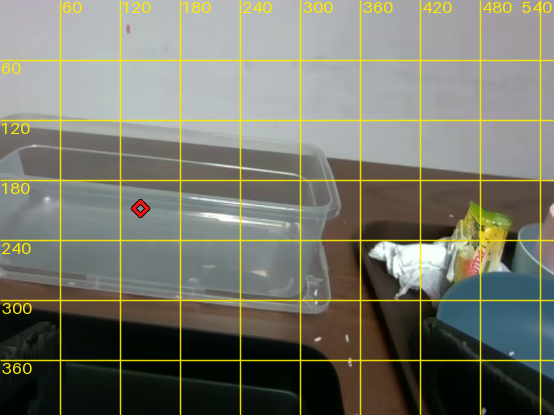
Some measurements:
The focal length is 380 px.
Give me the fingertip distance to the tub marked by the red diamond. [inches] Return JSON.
{"result_in": 8.1}
